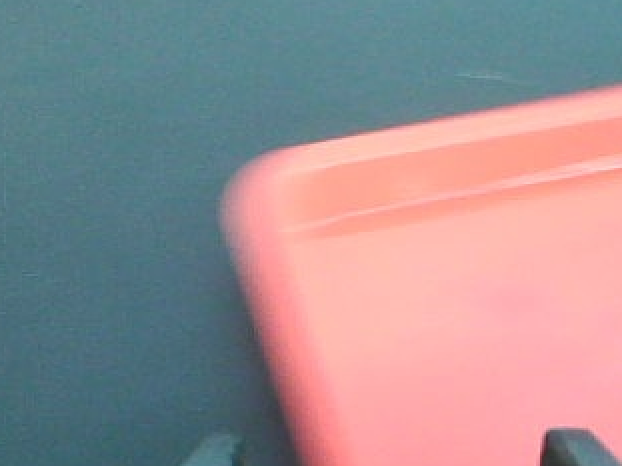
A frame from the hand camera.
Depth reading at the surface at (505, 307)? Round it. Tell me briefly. 45 centimetres, roughly.
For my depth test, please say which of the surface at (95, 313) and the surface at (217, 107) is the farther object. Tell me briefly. The surface at (217, 107) is further.
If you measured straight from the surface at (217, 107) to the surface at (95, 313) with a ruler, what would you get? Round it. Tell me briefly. Close to 14 centimetres.
